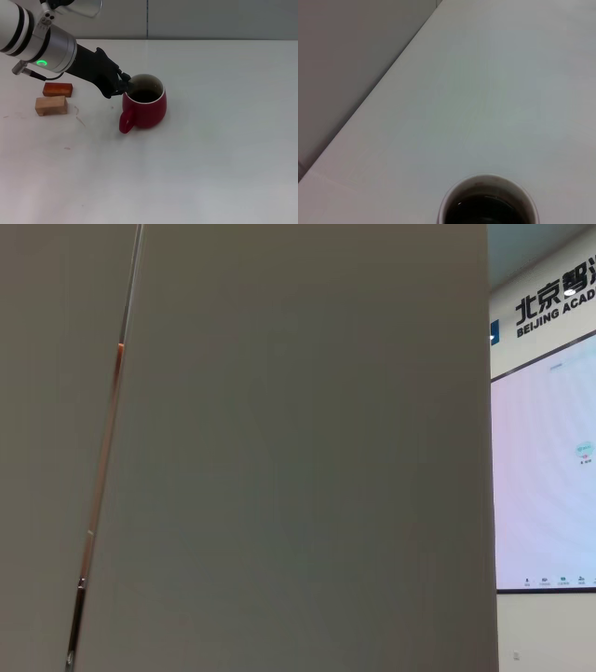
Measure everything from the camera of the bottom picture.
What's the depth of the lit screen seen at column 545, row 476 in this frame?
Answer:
200.6 inches or so.
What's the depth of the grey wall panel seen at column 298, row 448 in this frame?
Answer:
20.4 inches or so.
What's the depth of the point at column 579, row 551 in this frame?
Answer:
186.7 inches or so.
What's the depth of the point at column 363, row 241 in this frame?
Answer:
23.6 inches or so.
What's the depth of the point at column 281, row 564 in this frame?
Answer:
19.3 inches or so.
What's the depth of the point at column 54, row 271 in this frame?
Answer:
17.4 inches or so.
